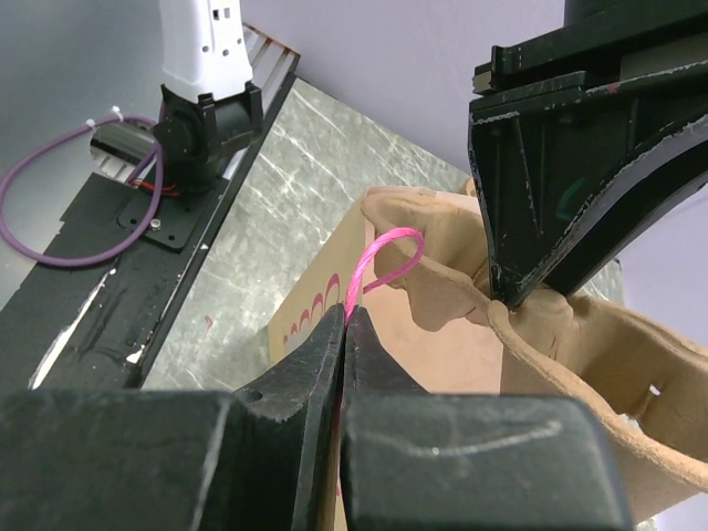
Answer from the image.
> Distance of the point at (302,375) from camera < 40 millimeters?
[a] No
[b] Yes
[a]
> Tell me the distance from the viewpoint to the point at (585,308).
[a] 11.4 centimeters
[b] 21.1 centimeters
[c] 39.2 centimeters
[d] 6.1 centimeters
[b]
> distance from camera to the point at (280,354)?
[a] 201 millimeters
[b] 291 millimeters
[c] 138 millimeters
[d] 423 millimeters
[d]
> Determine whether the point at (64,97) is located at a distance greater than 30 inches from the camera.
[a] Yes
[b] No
[b]
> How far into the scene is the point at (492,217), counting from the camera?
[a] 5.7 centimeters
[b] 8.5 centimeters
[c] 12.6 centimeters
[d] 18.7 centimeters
[d]
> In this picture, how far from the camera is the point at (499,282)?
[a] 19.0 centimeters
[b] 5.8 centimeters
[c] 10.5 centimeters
[a]
